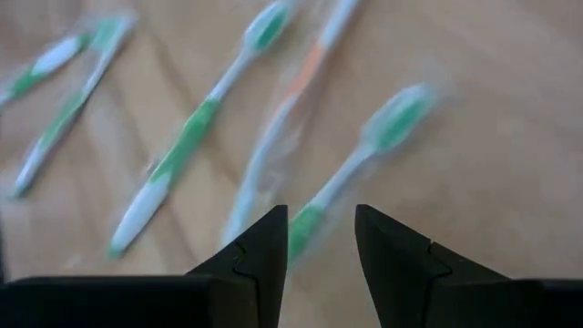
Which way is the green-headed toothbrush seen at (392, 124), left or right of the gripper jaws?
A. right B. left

A

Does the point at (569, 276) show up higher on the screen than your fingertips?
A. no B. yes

A

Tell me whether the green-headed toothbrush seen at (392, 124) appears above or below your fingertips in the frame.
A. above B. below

A

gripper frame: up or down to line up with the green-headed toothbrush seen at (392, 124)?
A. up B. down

A

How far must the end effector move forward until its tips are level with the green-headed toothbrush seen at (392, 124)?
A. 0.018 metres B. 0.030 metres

B

